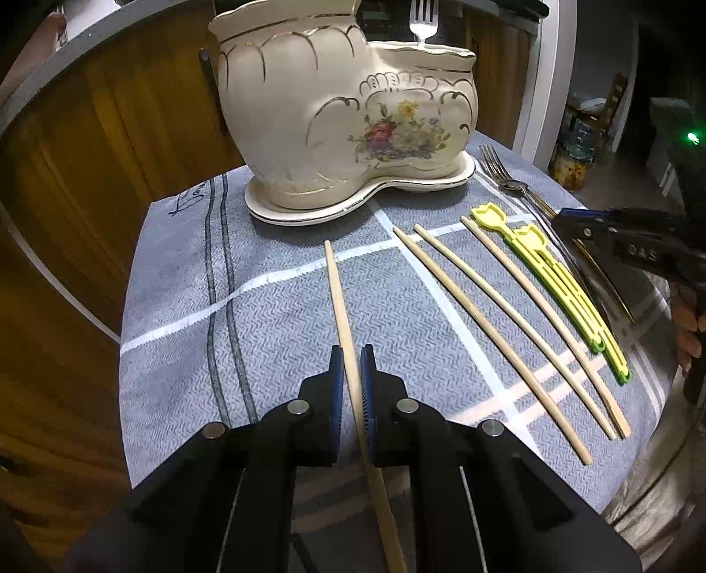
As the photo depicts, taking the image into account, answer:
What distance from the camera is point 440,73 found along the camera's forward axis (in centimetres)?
11.5

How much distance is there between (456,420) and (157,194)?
50.3 centimetres

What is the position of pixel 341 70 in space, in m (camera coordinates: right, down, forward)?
(-0.004, -0.104, 0.099)

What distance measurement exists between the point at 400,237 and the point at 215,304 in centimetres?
12.6

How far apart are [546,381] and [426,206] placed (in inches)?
5.89

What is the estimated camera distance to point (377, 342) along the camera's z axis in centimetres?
13.5

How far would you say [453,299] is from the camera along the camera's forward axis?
0.146 meters

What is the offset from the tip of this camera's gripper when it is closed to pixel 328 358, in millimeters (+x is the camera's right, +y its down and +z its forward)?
(-11, -1, 1)

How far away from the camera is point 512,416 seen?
0.340ft

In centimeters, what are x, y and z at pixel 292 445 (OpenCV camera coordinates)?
(-1.6, 4.3, 6.4)

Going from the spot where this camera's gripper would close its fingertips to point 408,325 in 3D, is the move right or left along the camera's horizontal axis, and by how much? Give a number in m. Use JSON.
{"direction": "right", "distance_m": 0.031}

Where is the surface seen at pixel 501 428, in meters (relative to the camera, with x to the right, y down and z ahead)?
(0.044, 0.041, 0.063)

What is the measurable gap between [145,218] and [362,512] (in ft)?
1.063

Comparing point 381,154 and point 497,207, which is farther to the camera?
point 497,207

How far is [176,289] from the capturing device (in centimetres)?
16.2

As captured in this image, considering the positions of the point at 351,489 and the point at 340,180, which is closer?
the point at 351,489

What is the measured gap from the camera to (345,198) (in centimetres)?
17.1

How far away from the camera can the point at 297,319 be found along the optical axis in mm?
145

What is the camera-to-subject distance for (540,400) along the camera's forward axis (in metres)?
0.106

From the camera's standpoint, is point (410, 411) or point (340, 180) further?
point (340, 180)

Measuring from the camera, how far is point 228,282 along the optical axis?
163mm

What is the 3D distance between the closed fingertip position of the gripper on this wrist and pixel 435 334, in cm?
4.6

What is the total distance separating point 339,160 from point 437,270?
85 mm

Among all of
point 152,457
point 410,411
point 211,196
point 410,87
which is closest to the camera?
point 410,411

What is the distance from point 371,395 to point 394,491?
0.051 meters

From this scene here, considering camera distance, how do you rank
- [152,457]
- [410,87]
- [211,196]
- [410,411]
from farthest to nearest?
[211,196], [410,87], [152,457], [410,411]

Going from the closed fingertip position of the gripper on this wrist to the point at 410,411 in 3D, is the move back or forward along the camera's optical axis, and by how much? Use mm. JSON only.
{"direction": "back", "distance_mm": 56}
